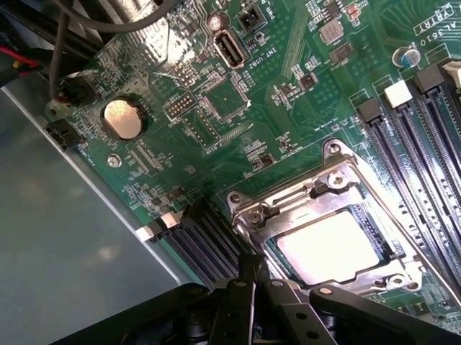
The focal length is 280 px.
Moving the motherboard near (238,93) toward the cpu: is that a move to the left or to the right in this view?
right

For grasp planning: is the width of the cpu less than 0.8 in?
no

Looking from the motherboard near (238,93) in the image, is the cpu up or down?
down

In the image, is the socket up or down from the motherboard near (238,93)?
down

